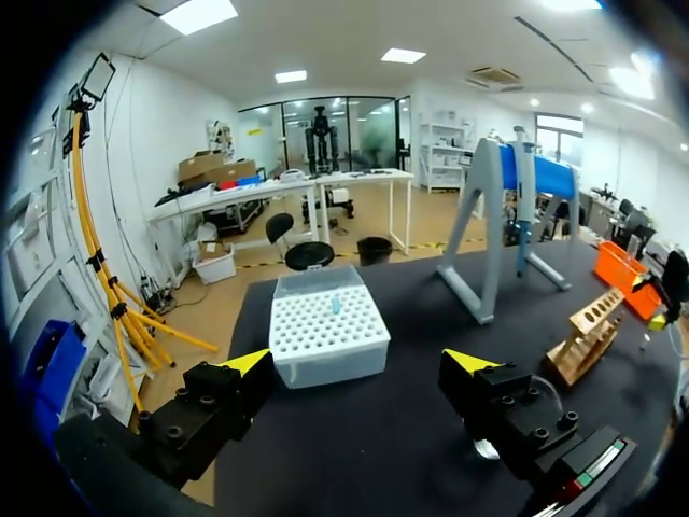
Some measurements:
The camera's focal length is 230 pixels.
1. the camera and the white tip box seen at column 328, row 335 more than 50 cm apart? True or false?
False
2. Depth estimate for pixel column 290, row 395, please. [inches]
9.2 in
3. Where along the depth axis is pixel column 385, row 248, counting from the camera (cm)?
172.4 cm
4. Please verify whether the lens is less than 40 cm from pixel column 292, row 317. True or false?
True
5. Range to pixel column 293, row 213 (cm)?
333.4 cm
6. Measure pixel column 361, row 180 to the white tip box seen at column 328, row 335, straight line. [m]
1.577 m
